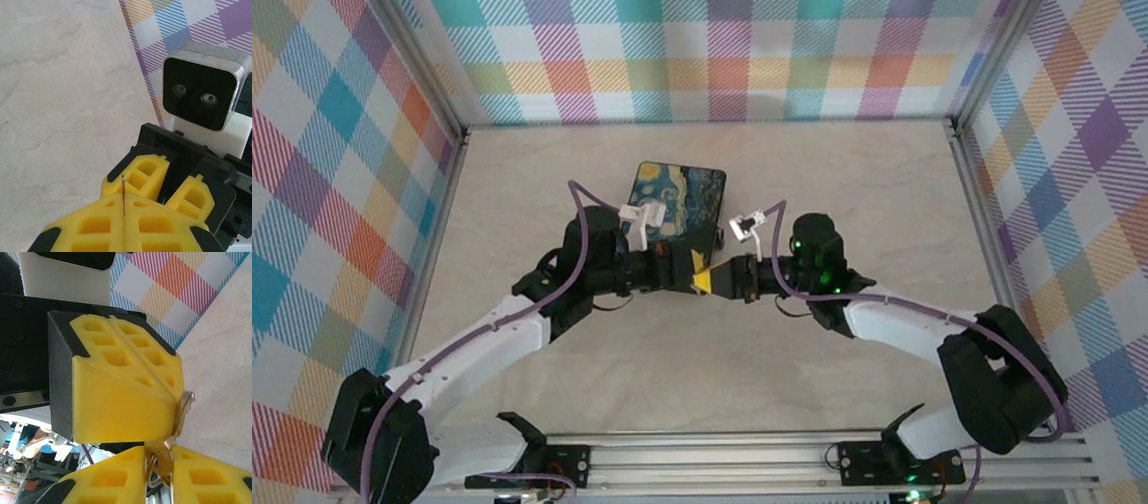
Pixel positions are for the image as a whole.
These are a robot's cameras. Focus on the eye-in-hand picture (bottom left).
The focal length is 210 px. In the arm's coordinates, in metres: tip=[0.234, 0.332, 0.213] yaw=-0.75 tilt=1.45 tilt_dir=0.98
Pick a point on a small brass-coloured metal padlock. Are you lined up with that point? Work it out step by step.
Small brass-coloured metal padlock: at (163, 458)
Going straight down, the gripper lands at: (158, 456)
Offset right in the picture ≈ 0.010 m
Offset up in the picture ≈ -0.007 m
Picture right, in the arm's axes = (cos(yaw), sin(yaw)) = (cos(-0.75), sin(-0.75)) = (0.732, -0.682)
Picture up, in the arm's axes = (-sin(yaw), cos(yaw)) = (0.682, 0.732)
Move = offset right × picture right + offset up × picture up = 0.010 × (0.732, -0.682) + (-0.007) × (0.682, 0.732) = (0.003, -0.012) m
New position = tip + move = (0.234, 0.332) + (0.003, -0.012) = (0.237, 0.320) m
Length of the move = √(0.003² + (-0.012)²) = 0.012 m
Lined up (within 0.02 m)? 0.012 < 0.02, so yes
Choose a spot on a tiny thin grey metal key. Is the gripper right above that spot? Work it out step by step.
Tiny thin grey metal key: at (185, 404)
Going straight down, the gripper lands at: (158, 456)
Offset right in the picture ≈ 0.033 m
Offset up in the picture ≈ -0.003 m
Picture right, in the arm's axes = (cos(yaw), sin(yaw)) = (cos(-0.75), sin(-0.75)) = (0.732, -0.682)
Picture up, in the arm's axes = (-sin(yaw), cos(yaw)) = (0.682, 0.732)
Move = offset right × picture right + offset up × picture up = 0.033 × (0.732, -0.682) + (-0.003) × (0.682, 0.732) = (0.022, -0.025) m
New position = tip + move = (0.234, 0.332) + (0.022, -0.025) = (0.256, 0.307) m
Length of the move = √(0.022² + (-0.025)²) = 0.033 m
Lined up (within 0.02 m)? 0.033 ≥ 0.02, so no
